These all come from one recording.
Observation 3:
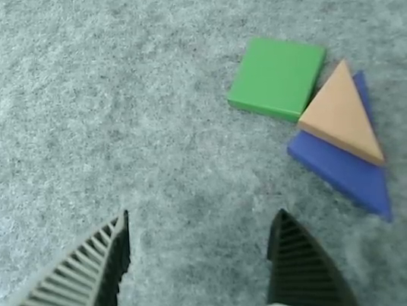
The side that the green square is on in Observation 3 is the right.
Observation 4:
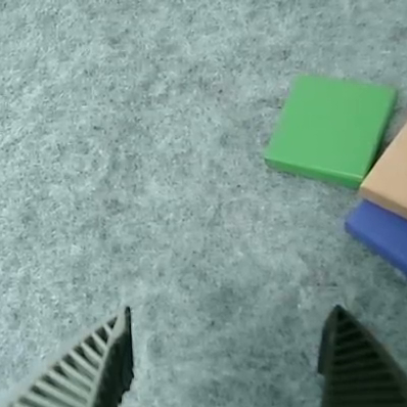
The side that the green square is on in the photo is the right.
